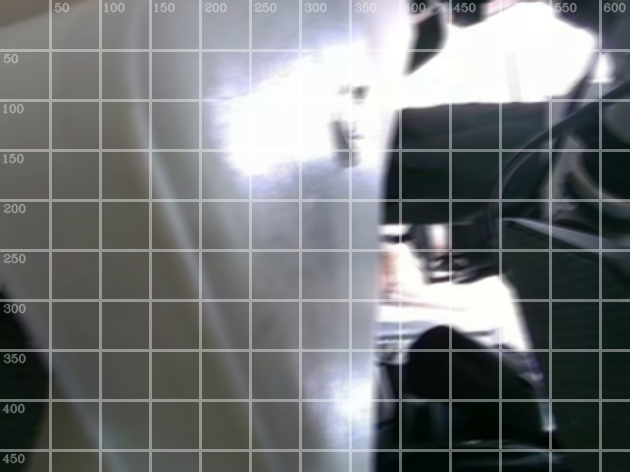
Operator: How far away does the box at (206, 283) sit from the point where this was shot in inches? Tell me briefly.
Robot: Roughly 2.5 inches from the viewpoint.
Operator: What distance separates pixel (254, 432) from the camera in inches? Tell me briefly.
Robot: Close to 2.8 inches.
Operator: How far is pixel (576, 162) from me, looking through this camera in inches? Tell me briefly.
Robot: Its depth is about 13.1 inches.
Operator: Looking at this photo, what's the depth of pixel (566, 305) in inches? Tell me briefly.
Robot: 3.4 inches from the camera.
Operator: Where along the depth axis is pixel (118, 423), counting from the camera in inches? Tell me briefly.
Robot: Its depth is about 2.8 inches.
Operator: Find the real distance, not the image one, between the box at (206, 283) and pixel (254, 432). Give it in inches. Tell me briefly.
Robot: My estimate is 0.7 inches.
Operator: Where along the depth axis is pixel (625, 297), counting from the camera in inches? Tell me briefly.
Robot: The camera is 2.9 inches from pixel (625, 297).
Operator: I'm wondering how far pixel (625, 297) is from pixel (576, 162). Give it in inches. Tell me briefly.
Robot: I'd say 11.0 inches.
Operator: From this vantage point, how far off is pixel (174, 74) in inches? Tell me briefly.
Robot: Depth: 2.5 inches.
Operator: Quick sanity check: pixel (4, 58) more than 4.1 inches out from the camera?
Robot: Nope.
